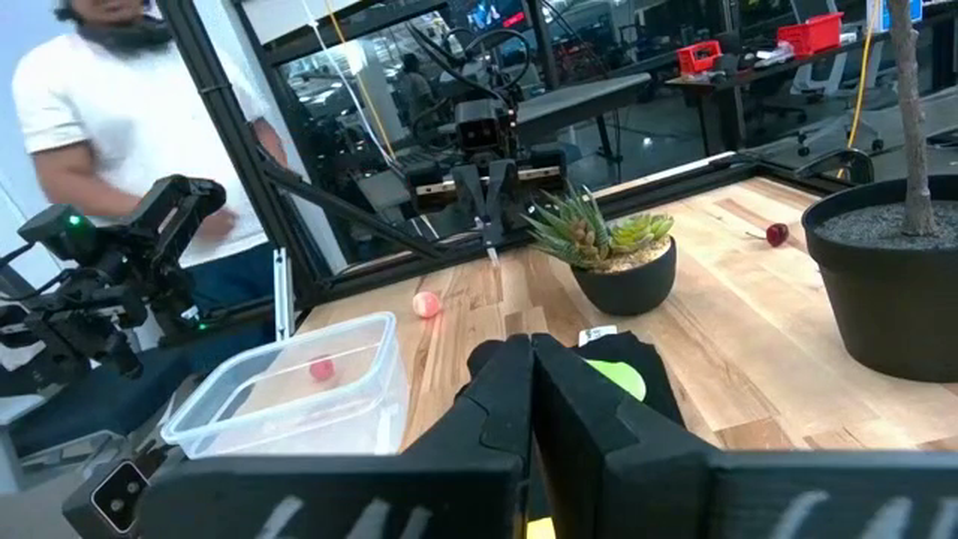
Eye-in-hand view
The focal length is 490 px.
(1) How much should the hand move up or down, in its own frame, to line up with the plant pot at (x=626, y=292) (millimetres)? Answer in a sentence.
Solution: The gripper's vertical error to the plant pot at (x=626, y=292), expressed in its own frame, is 122 mm down.
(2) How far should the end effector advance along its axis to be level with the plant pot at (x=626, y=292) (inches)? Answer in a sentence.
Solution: Ignoring sideways offset, the plant pot at (x=626, y=292) is ahead of the fingertips along the gripper's axis by 12.6 in.
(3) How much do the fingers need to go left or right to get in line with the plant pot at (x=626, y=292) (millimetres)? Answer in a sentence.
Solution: For the fingers to line up with the plant pot at (x=626, y=292), the hand should shift 117 mm to the right.
